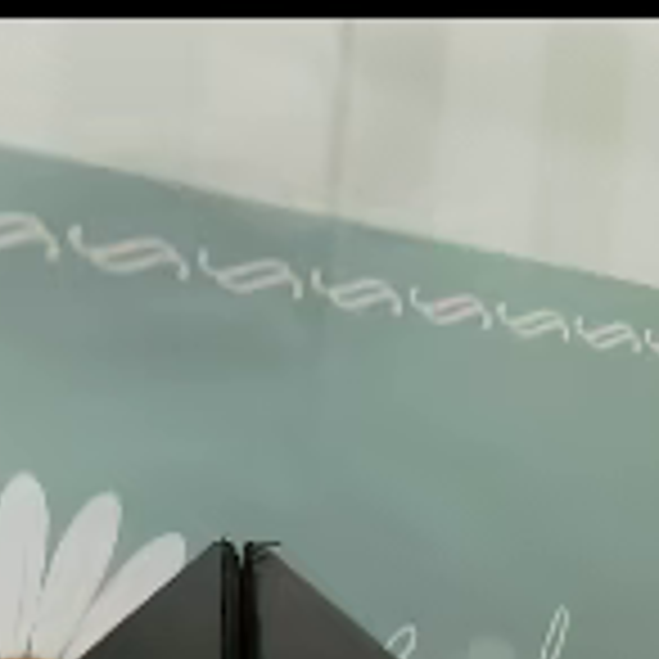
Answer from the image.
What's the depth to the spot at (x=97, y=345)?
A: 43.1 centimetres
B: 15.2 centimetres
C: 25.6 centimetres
C
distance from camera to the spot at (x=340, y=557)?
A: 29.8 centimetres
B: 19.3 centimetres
A
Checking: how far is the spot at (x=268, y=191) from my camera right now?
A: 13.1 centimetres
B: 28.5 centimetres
B
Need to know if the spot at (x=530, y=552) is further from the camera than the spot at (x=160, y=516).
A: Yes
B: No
A
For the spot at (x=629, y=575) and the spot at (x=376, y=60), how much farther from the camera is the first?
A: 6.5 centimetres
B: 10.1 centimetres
A
